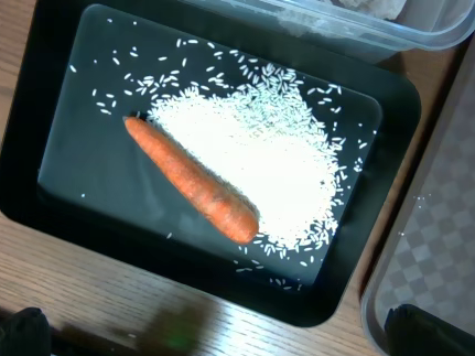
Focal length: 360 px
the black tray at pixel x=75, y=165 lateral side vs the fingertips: left
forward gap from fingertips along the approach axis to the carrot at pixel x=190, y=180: 17.9 cm
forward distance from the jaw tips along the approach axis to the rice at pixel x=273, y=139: 20.0 cm
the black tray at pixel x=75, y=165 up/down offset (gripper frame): down: 3.4 cm
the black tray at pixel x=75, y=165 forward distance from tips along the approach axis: 20.9 cm
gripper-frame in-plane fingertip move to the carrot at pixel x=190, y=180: left: 1.8 cm, down: 3.4 cm
